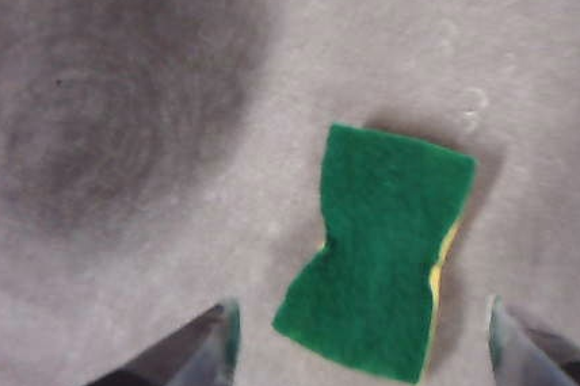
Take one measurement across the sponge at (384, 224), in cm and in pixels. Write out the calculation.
True size: about 10.0 cm
Opposite edges: (343, 364), (410, 137)
Apparent size = sqrt((410 - 343)^2 + (364 - 137)^2) = 237 px
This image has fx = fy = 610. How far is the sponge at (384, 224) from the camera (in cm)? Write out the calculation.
Distance from the camera = focal length * true size / apparent size = 610 * 10.0 / 237 = 25.7 cm
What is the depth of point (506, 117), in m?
0.29
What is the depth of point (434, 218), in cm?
26.4
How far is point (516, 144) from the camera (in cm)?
29.0
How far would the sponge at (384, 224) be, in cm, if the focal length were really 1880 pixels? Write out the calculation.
Distance from the camera = focal length * true size / apparent size = 1880 * 10.0 / 237 = 79.3 cm
